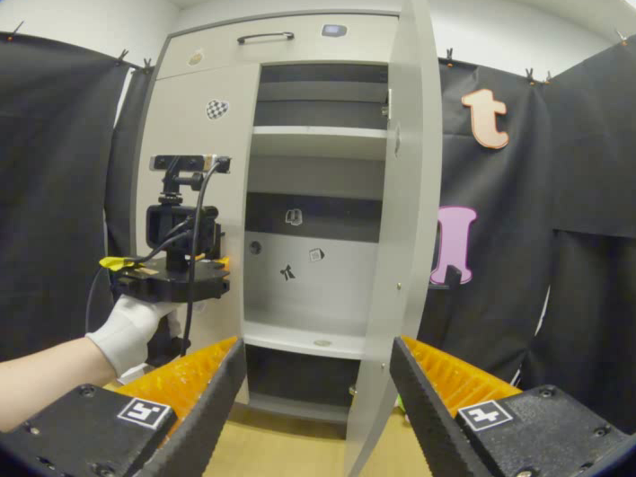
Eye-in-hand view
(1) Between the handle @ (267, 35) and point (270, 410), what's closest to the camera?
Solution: handle @ (267, 35)
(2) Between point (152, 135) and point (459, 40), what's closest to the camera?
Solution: point (152, 135)
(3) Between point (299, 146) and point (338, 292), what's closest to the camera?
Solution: point (299, 146)
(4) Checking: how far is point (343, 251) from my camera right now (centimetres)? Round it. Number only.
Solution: 42
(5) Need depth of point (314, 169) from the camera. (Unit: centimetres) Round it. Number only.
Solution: 39
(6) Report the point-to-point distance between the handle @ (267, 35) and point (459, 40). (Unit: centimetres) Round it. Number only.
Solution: 54
